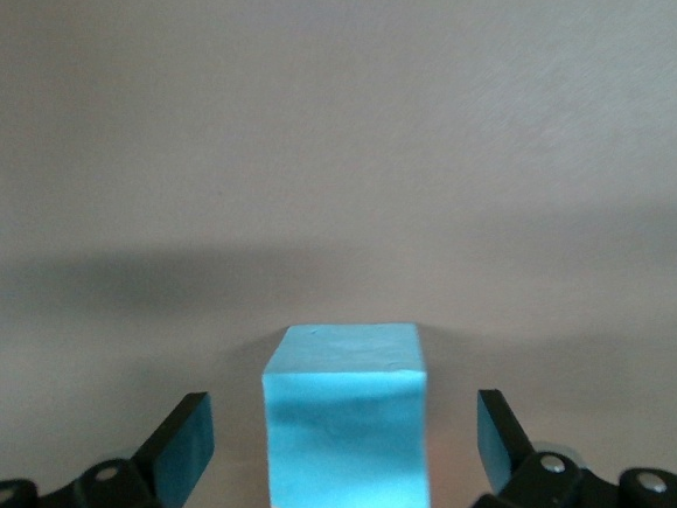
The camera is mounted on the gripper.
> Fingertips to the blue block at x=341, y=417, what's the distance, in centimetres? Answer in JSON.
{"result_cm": 0.7}
